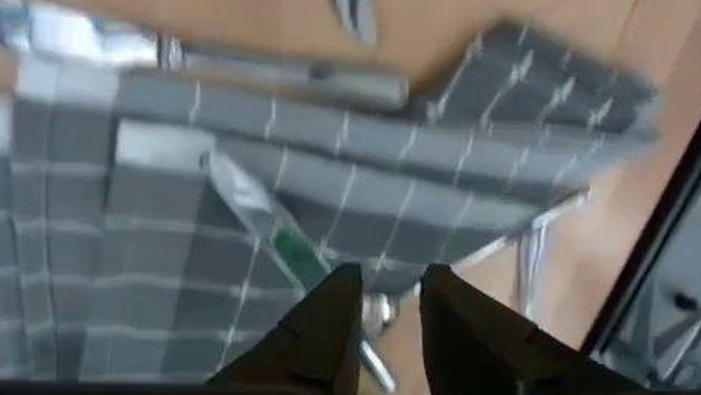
point (642, 50) / the knife @ (126, 42) distance	27 cm.
range to the knife @ (126, 42)	20 cm.
point (246, 237) depth value	24 cm.
point (248, 222) depth from viewpoint	24 cm.
straight-line distance point (435, 216) to point (392, 30)	10 cm.
farther object (point (392, 30) | point (523, 309))	Point (523, 309).
spatial distance point (246, 237) to point (550, 81)	17 cm.
